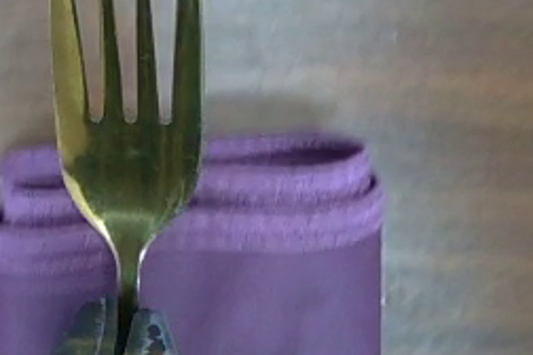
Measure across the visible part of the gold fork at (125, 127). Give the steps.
Real size ≈ 2.4 cm
Edges: (58, 129), (199, 126)
Size in the image = √((199 - 58)² + (129 - 126)²) = 141 px
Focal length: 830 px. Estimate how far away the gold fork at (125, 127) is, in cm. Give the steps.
Depth = focal length × real size / size in the image = 830 × 2.4 / 141 = 14.1 cm
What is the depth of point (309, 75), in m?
0.172
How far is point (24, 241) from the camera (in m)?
0.146
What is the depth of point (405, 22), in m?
0.172
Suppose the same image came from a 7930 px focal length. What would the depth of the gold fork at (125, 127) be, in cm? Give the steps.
Depth = focal length × real size / size in the image = 7930 × 2.4 / 141 = 135.0 cm
